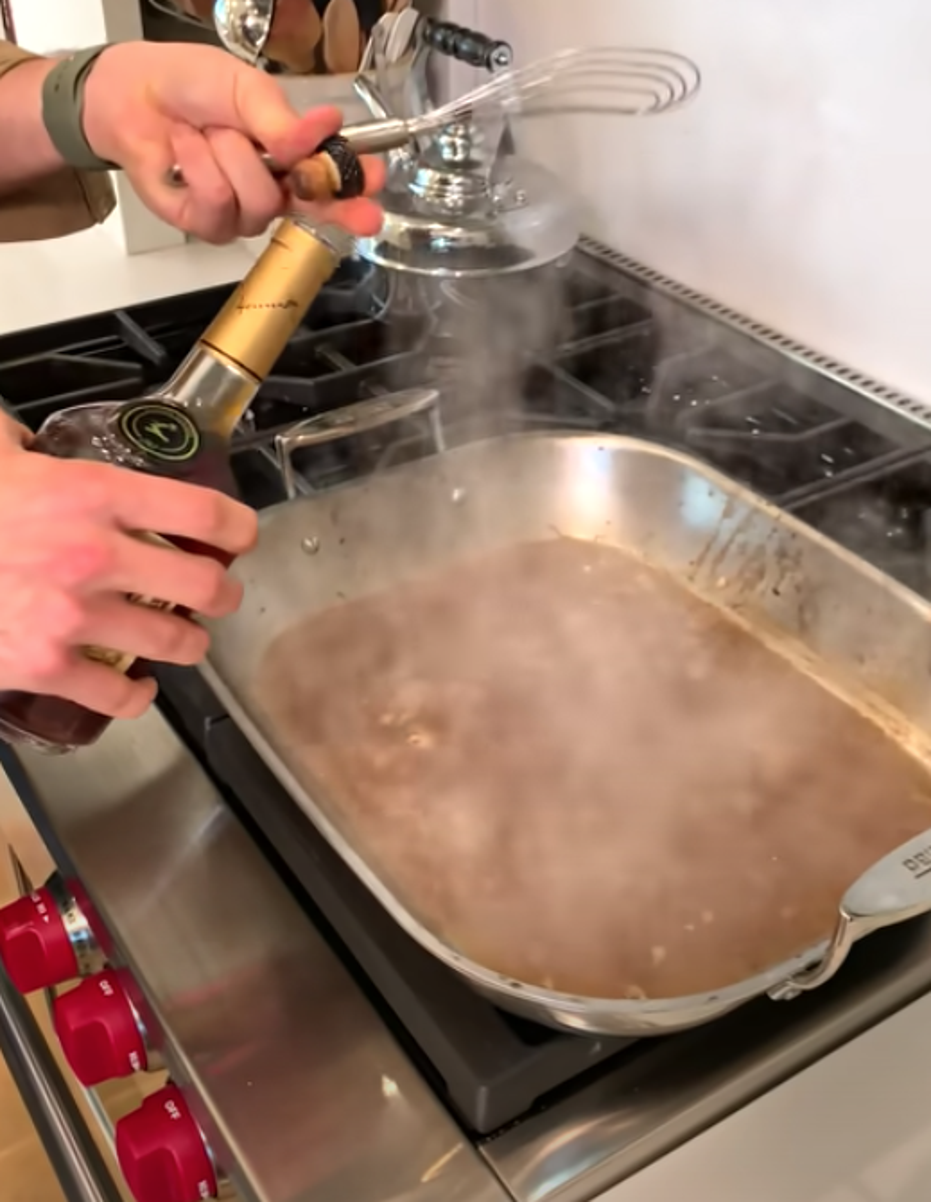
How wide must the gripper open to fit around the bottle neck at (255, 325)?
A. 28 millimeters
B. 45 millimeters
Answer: A
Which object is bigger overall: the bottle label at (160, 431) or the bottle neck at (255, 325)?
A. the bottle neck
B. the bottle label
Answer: A
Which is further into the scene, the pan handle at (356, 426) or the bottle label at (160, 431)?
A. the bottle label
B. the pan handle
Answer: B
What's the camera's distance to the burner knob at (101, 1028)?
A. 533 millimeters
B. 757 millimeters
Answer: B
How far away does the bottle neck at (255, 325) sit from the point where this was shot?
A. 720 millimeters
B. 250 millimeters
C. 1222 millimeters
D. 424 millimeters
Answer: A
